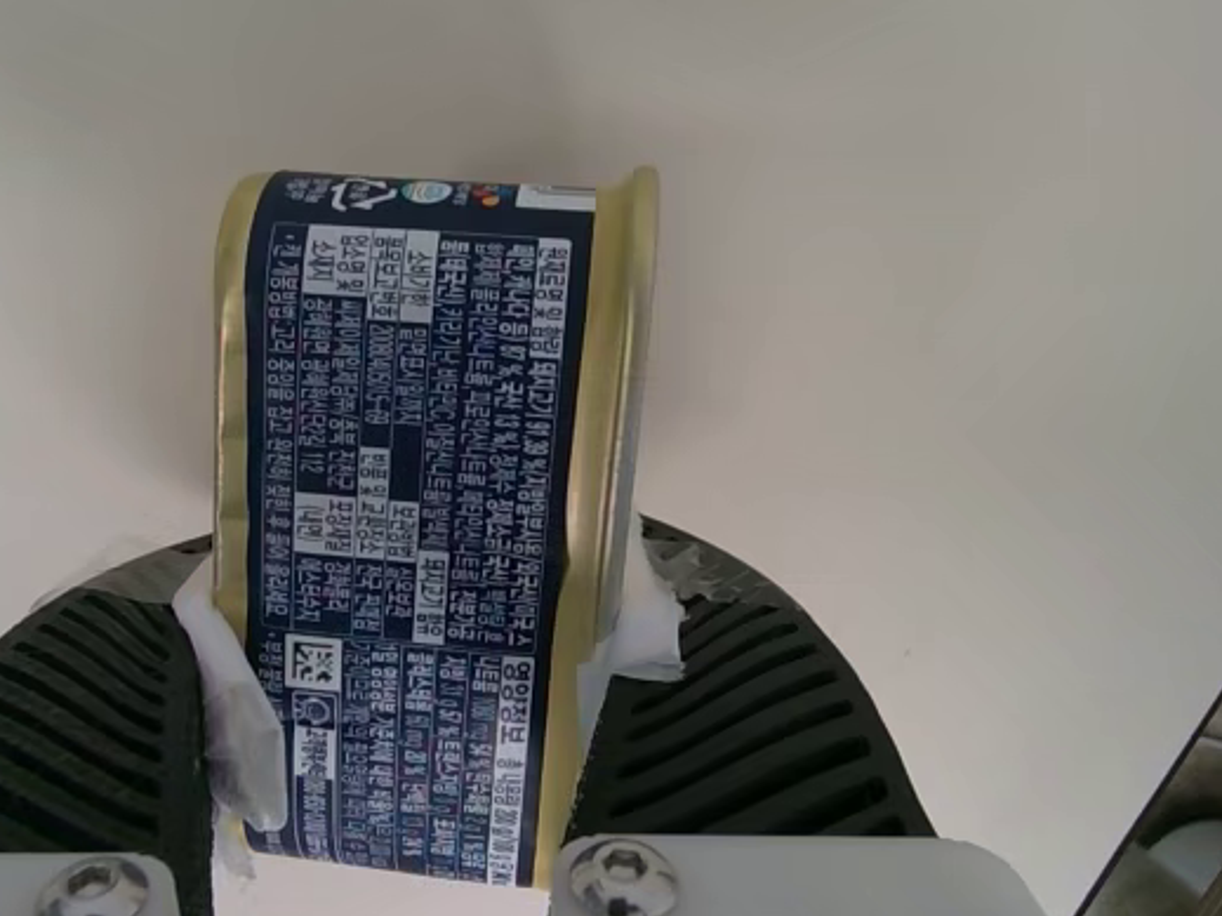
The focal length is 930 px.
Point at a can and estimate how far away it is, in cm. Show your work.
Pixel: (432, 337)
Opposite edges: (435, 180), (435, 874)
Apparent size = 874 - 180 = 694 px
Physical size ≈ 7.7 cm
Depth = focal length × physical size / apparent size = 930 × 7.7 / 694 = 10.3 cm
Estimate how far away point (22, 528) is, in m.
0.173
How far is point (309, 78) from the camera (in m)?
0.155
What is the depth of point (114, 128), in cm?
15.3
